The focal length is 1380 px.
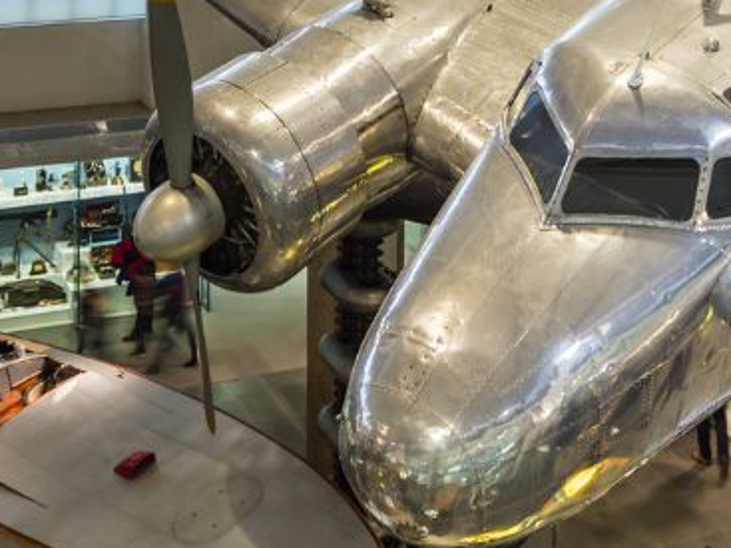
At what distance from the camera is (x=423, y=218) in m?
9.59

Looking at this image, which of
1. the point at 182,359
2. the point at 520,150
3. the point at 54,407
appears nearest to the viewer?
the point at 520,150

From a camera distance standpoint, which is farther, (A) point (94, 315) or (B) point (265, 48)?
(A) point (94, 315)

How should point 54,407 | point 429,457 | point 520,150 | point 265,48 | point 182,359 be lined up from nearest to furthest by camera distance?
point 429,457 < point 520,150 < point 265,48 < point 54,407 < point 182,359

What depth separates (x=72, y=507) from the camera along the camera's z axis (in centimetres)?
1010

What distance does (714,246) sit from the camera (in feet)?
21.5

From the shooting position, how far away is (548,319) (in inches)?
240

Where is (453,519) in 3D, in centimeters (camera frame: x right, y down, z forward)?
(38, 105, 589)

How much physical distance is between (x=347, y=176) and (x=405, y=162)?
50cm

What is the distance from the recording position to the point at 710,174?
21.3 ft

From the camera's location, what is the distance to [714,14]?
277 inches

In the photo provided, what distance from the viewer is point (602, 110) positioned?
21.6 ft

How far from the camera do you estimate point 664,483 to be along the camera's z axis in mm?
12527

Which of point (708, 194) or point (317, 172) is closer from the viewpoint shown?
point (708, 194)

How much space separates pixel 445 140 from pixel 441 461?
2.93 meters

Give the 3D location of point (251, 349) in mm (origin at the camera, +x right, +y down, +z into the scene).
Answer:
(-1350, 902, 16432)

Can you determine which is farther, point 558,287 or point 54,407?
point 54,407

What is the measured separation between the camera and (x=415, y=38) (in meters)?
8.58

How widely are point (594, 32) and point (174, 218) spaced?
2.45m

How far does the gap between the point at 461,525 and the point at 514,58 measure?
140 inches

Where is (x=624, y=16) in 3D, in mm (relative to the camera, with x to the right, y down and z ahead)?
(1347, -1335, 7171)

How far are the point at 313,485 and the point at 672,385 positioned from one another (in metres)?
4.23

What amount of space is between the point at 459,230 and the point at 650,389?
1175 mm
